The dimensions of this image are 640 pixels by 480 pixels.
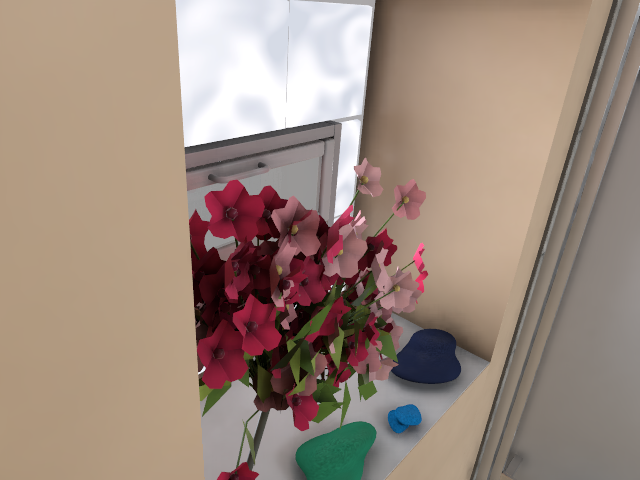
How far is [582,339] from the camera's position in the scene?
2.670 feet

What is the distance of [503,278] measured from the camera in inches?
29.32

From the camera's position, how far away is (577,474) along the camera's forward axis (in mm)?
894

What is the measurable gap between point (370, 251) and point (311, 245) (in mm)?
113

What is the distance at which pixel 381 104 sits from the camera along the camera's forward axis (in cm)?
79.9

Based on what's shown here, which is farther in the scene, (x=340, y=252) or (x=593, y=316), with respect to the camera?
(x=593, y=316)

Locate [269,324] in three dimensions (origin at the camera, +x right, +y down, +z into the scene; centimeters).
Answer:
(-3.4, 5.7, 32.3)

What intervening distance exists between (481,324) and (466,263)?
0.349 ft

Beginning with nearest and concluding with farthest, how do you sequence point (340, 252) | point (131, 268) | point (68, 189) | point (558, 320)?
point (68, 189)
point (131, 268)
point (340, 252)
point (558, 320)

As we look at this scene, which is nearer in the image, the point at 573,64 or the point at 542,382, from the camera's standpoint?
the point at 573,64

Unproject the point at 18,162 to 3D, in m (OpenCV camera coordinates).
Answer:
(-0.104, -0.027, 0.166)

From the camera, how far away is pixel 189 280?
24.3 centimetres

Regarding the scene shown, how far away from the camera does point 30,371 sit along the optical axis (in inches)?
7.71

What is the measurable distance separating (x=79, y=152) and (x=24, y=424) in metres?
0.117

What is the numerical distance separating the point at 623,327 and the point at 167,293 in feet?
2.545

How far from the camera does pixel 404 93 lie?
0.765m

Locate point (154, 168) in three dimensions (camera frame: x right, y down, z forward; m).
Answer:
(-0.071, -0.031, 0.207)

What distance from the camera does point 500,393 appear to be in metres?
0.929

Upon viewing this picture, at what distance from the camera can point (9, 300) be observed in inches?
7.08

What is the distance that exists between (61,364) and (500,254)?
657mm

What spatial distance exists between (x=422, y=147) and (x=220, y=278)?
525mm

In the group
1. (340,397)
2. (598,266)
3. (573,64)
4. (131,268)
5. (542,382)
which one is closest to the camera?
(131,268)

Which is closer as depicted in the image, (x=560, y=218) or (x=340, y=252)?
(x=340, y=252)
